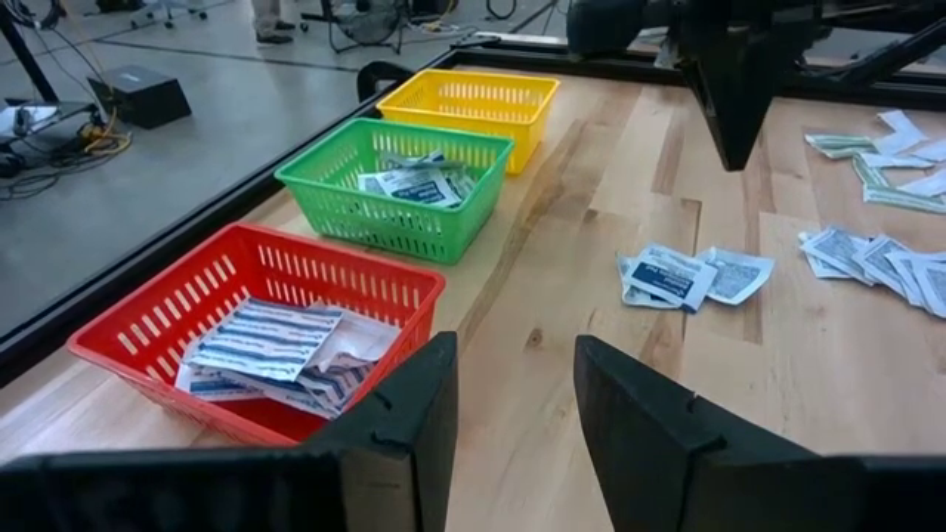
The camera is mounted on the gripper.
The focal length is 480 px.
[request] Suppose the image is cut down the middle and the two halves trade places. Would the part of the red basket at (274, 266) then sit in the right-hand half? Format: JSON
[reply] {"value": "yes"}
[request] Mirror this picture across its horizontal midline: is the red basket at (274, 266) now right or left of centre? Format: JSON
[reply] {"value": "left"}
